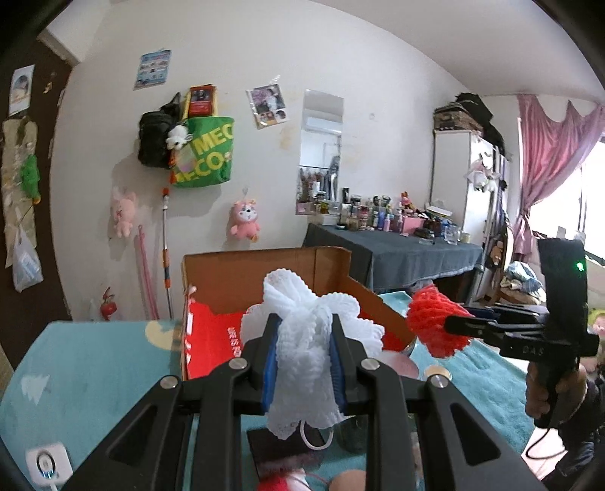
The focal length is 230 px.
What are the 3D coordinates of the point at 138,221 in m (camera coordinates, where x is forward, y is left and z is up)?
(1.111, 0.978, 0.239)

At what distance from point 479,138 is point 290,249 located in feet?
6.510

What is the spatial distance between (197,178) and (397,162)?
1493 millimetres

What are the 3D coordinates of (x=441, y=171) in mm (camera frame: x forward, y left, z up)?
(1698, -1244, 813)

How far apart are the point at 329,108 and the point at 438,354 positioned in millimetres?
1609

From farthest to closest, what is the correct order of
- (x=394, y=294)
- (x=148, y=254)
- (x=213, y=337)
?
(x=148, y=254), (x=394, y=294), (x=213, y=337)

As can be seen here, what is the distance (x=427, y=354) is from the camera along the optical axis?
0.375m

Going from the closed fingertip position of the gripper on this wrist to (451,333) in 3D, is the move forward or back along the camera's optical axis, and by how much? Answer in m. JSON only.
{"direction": "forward", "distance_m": 0.047}

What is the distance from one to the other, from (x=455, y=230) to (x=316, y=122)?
1.191 meters

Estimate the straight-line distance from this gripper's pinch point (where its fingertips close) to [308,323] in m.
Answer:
0.023

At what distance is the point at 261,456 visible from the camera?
5.64 inches

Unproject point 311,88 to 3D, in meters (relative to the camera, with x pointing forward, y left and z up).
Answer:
(1.234, -0.060, 1.159)

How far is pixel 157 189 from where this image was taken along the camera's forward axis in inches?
43.48

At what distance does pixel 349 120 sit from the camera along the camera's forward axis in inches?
55.16

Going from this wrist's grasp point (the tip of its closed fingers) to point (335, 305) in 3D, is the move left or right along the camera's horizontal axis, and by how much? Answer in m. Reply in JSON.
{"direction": "right", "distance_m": 0.019}

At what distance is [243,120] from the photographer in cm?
116.6

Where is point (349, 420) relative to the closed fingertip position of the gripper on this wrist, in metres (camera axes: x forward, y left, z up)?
(0.066, -0.049, -0.131)

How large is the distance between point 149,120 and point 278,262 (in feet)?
3.309

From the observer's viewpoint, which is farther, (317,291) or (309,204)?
(309,204)

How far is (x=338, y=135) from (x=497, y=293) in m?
1.924

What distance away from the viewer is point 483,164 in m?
1.335

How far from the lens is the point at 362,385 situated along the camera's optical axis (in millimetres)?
72

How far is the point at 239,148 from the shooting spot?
121.8 cm

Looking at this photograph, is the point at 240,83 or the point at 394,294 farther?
the point at 240,83

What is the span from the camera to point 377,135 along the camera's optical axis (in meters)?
1.513

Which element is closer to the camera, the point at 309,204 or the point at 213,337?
the point at 213,337

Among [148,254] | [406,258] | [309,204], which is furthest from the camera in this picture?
[309,204]
